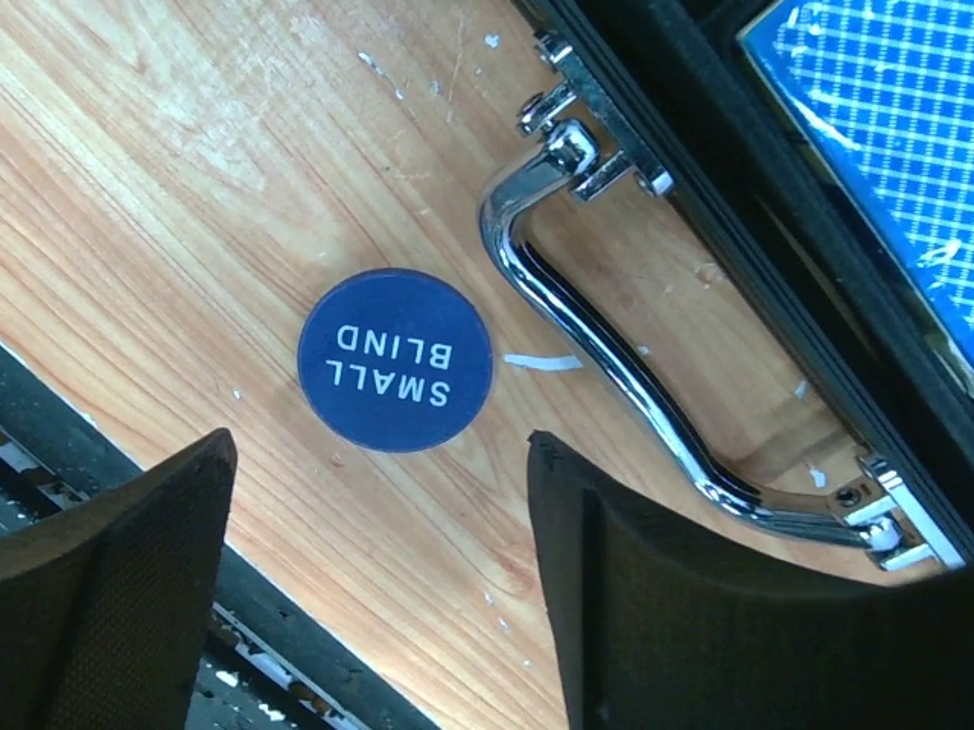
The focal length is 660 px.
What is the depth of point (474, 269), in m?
0.152
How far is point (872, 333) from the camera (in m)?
0.108
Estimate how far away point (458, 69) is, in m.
0.136
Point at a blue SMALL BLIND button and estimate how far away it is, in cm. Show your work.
Pixel: (394, 345)
Endpoints: (299, 360), (492, 360)
Span in the image = 492 - 299 = 193 px
Actual span: about 4.7 cm
Depth = focal length * actual span / span in the image = 660 * 4.7 / 193 = 16.1 cm
